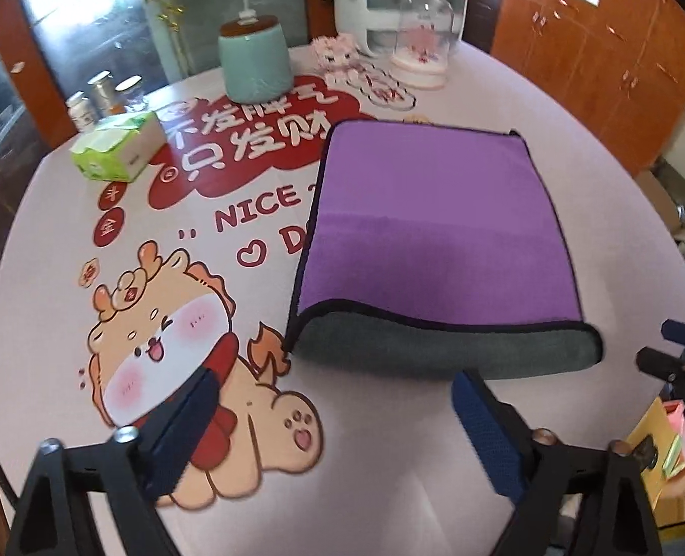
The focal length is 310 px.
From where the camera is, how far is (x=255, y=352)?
0.242 m

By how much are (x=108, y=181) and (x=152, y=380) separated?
33.0 cm

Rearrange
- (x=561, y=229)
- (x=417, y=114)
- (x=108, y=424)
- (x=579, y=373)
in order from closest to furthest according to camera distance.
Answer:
(x=108, y=424), (x=579, y=373), (x=561, y=229), (x=417, y=114)

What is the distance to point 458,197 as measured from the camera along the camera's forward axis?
317 mm

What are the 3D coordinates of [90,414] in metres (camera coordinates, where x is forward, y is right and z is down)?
(0.205, -0.244, 0.131)

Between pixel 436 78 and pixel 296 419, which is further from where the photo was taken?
pixel 436 78

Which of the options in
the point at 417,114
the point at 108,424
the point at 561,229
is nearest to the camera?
the point at 108,424

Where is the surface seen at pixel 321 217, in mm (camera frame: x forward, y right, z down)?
(301, -21, -59)

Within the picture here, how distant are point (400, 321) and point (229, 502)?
202 mm

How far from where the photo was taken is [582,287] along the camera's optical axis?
26.9 cm

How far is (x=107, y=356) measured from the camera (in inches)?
9.21

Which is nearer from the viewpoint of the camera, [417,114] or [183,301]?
[183,301]

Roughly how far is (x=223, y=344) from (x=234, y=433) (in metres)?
0.076

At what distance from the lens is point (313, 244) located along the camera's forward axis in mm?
286

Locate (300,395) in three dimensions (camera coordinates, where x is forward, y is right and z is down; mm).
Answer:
(226, -32, 91)

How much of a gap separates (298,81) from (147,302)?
43.5cm

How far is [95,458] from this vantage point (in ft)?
0.169

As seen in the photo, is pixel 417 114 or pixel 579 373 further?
pixel 417 114

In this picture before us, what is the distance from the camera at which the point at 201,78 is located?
19.73 inches

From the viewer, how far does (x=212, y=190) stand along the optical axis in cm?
33.1

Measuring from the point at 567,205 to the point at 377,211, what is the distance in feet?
0.872

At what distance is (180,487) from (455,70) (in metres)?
0.771

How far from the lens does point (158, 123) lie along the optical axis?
0.353 meters
